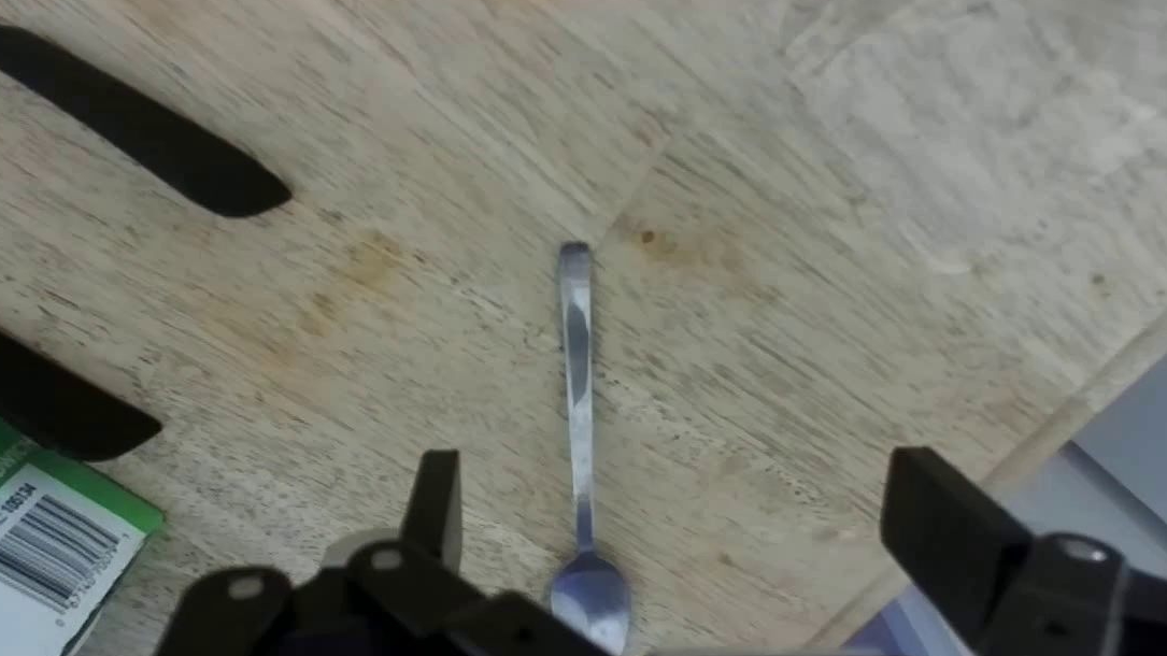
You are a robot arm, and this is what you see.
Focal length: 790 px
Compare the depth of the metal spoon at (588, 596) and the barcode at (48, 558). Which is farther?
The metal spoon.
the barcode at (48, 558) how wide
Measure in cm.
Approximately 2.6 cm.
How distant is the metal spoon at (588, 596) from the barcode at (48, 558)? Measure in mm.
Approximately 156 mm.
